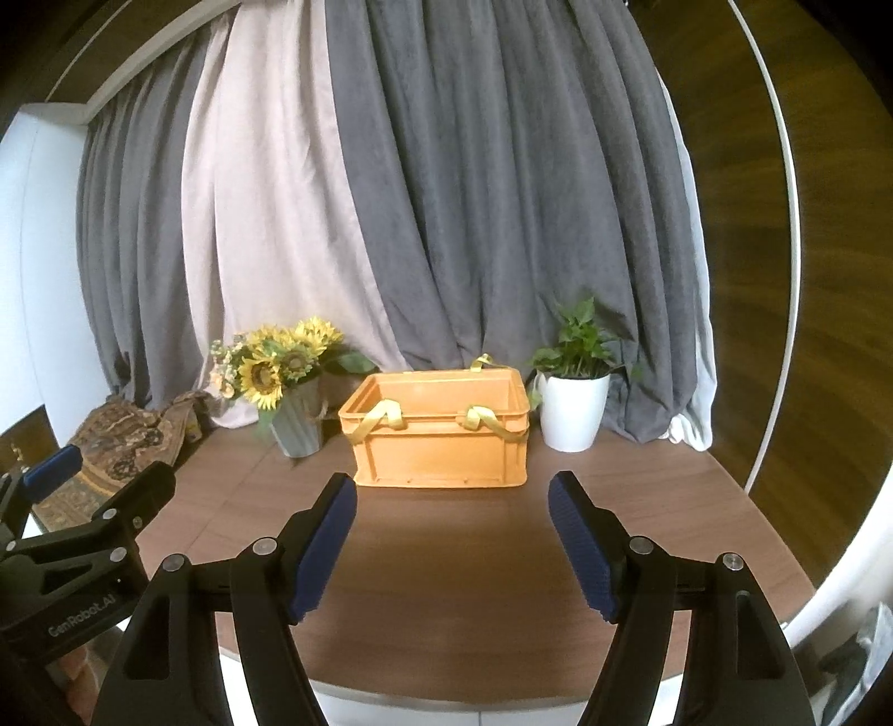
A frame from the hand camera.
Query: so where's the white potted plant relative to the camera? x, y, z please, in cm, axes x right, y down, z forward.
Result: (21.4, 3.1, 56.9)
